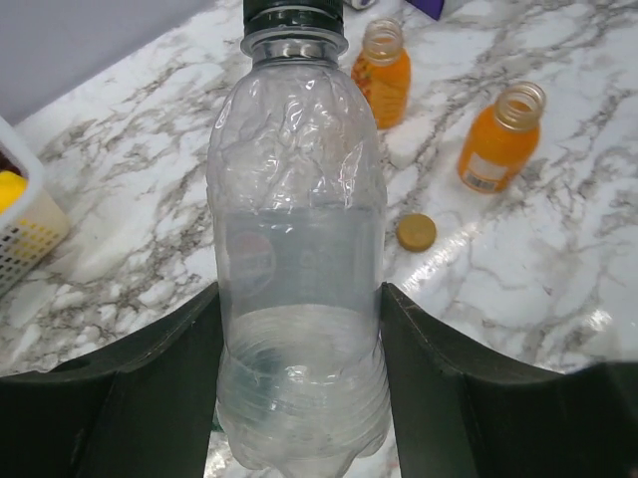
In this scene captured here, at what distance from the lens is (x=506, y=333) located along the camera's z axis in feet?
1.21

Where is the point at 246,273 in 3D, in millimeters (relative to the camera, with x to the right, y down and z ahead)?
(-20, 8, 103)

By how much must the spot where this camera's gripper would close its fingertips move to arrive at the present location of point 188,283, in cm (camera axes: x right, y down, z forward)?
(-13.5, 2.3, 26.6)

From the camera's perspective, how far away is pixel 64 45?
1.653 ft

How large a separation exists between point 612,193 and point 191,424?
0.47m

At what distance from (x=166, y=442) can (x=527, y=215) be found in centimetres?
41.7

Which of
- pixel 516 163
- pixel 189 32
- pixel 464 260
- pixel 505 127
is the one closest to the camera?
pixel 505 127

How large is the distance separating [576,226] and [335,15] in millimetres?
394

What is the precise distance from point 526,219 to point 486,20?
0.29 meters

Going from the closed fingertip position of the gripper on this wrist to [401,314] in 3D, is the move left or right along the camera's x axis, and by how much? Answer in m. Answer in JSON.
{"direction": "right", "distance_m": 0.029}

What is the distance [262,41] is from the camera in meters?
0.11

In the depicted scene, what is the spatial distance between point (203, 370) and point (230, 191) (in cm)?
5.2

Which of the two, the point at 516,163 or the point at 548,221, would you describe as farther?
the point at 548,221

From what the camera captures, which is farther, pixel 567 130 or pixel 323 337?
pixel 567 130

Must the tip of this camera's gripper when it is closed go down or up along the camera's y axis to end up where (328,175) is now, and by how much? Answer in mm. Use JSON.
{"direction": "up", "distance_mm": 36}

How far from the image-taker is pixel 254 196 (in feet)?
0.33

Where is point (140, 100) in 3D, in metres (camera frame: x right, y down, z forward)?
(-0.243, -0.193, 0.519)

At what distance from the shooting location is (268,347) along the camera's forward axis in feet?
0.34

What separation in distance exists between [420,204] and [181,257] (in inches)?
10.50

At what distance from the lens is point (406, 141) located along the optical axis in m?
0.46

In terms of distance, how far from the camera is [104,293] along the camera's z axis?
1.376 ft

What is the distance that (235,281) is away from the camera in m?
0.10

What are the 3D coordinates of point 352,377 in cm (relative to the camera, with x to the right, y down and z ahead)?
(0.8, 3.7, 10.7)

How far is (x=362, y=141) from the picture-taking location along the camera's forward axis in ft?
0.35

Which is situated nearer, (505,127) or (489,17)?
(505,127)

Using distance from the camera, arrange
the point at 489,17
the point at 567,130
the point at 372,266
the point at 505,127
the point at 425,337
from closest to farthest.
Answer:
the point at 425,337 → the point at 372,266 → the point at 505,127 → the point at 567,130 → the point at 489,17

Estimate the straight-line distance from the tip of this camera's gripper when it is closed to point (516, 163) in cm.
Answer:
30.7
